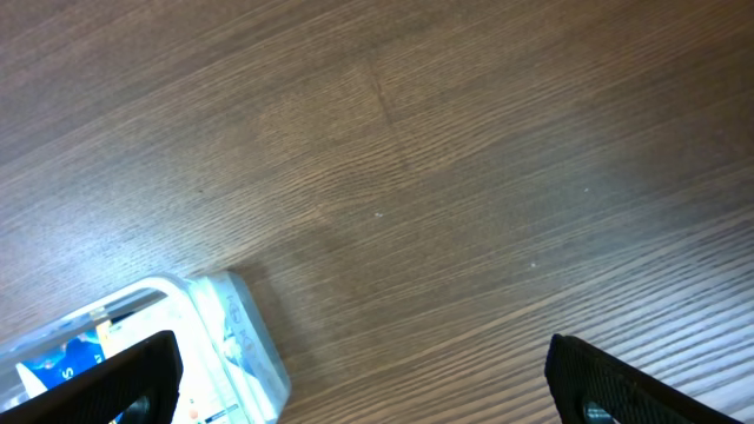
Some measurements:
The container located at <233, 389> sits 19.7 cm from the gripper's fingertips.
